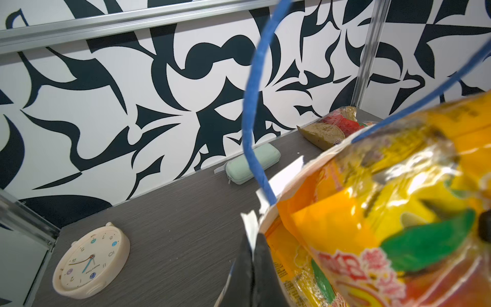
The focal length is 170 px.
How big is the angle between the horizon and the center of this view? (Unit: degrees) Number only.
40
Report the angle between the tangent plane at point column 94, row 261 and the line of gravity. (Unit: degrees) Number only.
88
